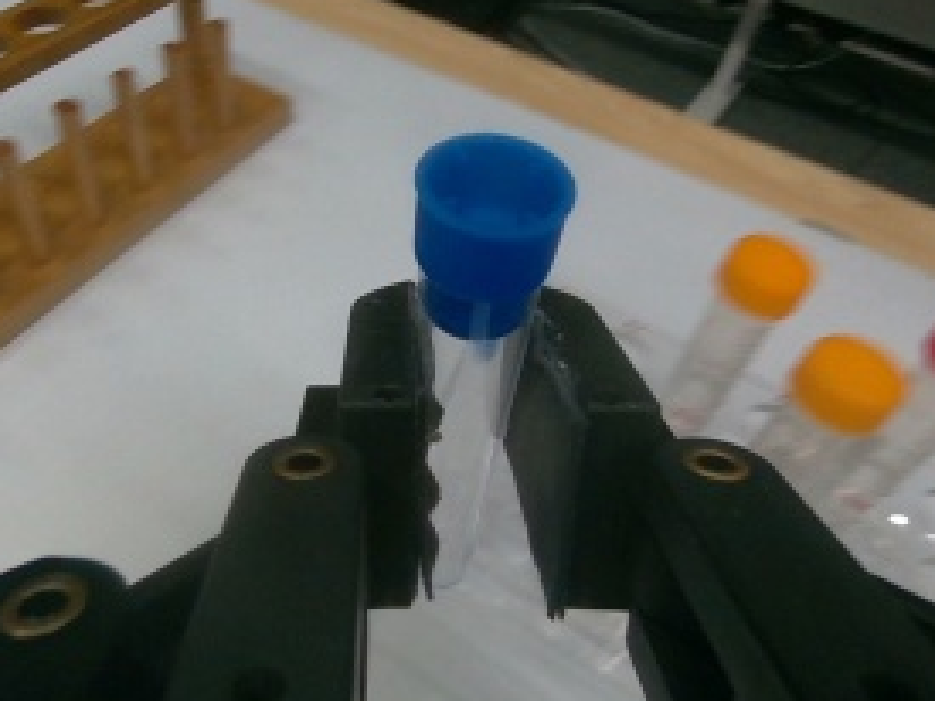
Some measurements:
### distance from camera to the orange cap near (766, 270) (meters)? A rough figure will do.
Roughly 0.18 m.

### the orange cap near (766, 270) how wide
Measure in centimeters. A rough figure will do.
Roughly 2 cm.

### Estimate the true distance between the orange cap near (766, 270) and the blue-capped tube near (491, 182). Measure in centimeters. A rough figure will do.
Roughly 13 cm.

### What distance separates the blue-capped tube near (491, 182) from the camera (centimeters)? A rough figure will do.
Roughly 8 cm.

